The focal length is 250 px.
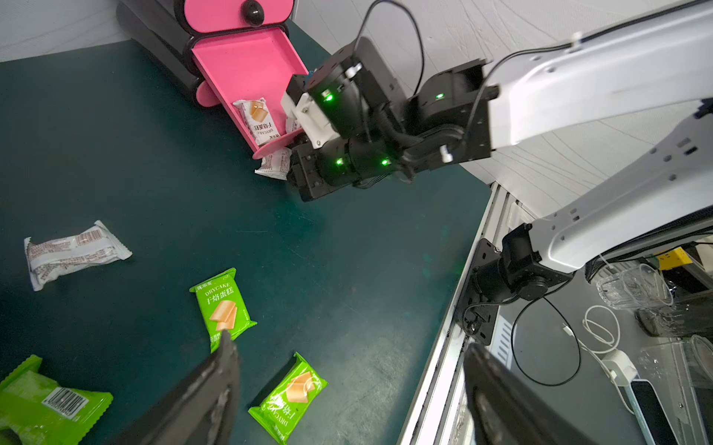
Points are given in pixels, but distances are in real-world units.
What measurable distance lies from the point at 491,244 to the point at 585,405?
28.1 centimetres

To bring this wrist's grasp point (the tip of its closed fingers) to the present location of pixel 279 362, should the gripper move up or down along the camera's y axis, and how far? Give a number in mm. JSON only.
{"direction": "down", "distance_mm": 114}

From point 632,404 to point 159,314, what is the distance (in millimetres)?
758

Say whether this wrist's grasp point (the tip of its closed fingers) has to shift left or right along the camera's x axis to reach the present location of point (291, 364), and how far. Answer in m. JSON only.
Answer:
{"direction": "left", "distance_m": 0.074}

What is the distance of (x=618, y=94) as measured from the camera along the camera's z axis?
17.6cm

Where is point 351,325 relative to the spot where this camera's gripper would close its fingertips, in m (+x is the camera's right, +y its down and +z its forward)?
(-0.002, 0.094, 0.253)

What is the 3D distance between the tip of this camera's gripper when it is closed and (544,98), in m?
0.219

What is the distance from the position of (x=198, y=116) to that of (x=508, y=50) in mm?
585

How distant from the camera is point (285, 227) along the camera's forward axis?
0.380 meters

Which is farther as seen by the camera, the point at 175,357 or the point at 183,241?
the point at 183,241

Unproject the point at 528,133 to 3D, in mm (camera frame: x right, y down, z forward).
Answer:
(145, -63, 205)

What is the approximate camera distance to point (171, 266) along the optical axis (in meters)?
0.305

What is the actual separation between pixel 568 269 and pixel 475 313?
0.146 meters

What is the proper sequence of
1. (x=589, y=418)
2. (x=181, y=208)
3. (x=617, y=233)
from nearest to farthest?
(x=617, y=233)
(x=181, y=208)
(x=589, y=418)

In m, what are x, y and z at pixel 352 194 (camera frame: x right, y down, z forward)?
(0.000, -0.036, 0.458)

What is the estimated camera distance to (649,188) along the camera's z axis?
246 millimetres

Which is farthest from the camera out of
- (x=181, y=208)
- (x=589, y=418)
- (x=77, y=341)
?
(x=589, y=418)

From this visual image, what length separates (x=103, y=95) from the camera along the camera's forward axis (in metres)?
0.375

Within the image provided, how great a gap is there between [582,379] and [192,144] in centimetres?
75.5

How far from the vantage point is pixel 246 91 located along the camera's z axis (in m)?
0.393

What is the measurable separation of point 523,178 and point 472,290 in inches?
13.30

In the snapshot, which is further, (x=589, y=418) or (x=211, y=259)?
(x=589, y=418)

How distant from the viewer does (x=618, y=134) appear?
0.475m

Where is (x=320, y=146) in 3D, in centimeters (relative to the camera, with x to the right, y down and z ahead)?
(-4.0, -7.8, 30.4)

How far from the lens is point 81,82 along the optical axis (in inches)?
14.64

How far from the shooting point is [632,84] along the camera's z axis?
171mm

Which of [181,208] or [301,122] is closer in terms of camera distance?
[301,122]
